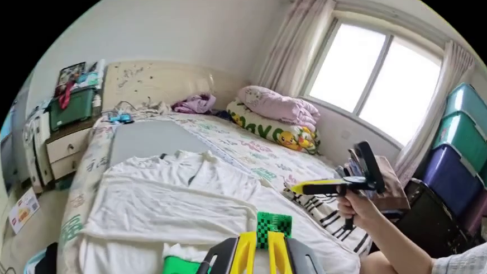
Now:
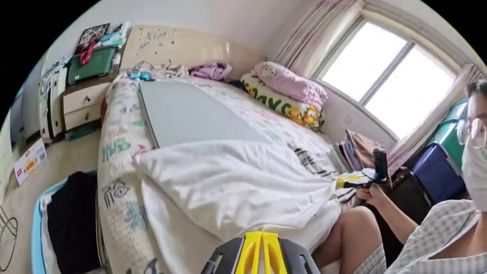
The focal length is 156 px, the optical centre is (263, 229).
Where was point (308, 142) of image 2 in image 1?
[308, 172]
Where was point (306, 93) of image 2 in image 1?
[296, 114]
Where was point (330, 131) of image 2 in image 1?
[329, 151]
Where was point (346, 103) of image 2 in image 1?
[340, 116]
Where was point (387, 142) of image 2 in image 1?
[391, 152]
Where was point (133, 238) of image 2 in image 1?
out of view
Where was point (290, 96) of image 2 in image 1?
[280, 120]
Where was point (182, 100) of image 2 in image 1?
[155, 144]
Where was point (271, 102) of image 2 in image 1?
[261, 129]
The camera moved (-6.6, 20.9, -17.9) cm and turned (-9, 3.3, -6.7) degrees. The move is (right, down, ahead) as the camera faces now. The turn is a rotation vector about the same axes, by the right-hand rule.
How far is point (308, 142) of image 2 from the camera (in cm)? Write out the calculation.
Same point in image 1: (308, 172)
Lens distortion: too large to triangulate
Depth ≈ 134.0 cm
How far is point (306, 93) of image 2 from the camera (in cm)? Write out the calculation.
Same point in image 1: (296, 114)
Lens distortion: too large to triangulate
Depth ≈ 147.9 cm
